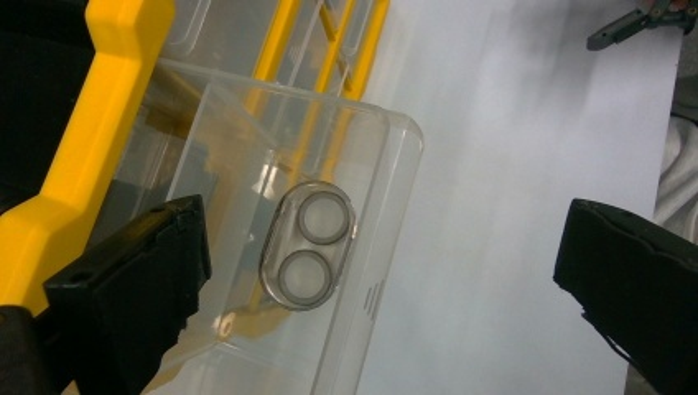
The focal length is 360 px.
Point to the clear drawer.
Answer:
[272, 247]

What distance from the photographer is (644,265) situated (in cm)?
6.8

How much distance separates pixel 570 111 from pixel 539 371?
0.915 ft

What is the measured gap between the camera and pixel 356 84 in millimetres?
407

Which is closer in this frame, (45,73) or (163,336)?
(163,336)

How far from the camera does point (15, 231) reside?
10.2 cm

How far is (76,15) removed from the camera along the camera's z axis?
112 millimetres

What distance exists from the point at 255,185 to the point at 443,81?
287 millimetres

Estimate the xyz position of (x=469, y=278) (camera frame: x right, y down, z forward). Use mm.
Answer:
(128, 86, 378)

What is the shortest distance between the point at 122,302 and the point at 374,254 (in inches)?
2.56

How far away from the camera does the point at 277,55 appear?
0.216 metres

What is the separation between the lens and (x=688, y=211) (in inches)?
16.74

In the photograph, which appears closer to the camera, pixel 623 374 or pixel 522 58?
pixel 623 374

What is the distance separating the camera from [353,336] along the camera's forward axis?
10.5cm

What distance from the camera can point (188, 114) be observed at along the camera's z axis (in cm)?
18.6

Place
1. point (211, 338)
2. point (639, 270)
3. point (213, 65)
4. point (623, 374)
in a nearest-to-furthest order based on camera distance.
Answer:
point (639, 270)
point (213, 65)
point (211, 338)
point (623, 374)

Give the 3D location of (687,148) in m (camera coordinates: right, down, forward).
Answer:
(0.429, -0.062, 0.450)

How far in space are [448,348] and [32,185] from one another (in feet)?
1.196
